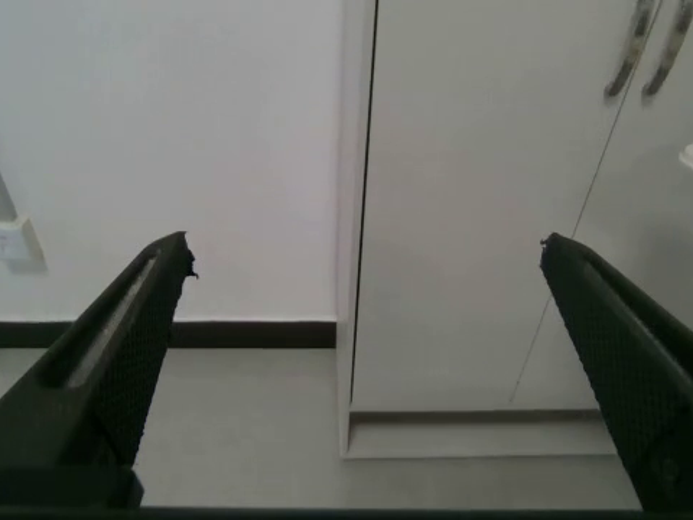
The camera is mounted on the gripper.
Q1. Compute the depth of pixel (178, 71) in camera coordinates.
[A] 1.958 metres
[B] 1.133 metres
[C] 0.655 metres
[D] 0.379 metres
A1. [C] 0.655 metres

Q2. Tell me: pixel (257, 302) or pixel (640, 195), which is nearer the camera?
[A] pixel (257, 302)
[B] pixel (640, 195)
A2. [B] pixel (640, 195)

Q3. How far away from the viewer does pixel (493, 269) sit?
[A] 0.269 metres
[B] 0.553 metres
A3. [B] 0.553 metres

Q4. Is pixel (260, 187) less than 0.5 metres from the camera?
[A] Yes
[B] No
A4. [B] No

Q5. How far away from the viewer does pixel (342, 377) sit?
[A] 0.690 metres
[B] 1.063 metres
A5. [A] 0.690 metres

